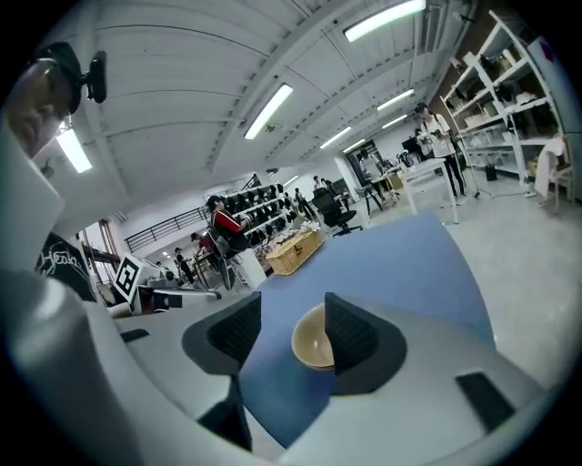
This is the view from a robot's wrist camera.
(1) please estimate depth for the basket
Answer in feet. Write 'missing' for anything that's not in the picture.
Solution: About 2.0 feet.
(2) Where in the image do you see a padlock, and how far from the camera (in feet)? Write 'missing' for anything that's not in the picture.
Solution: missing
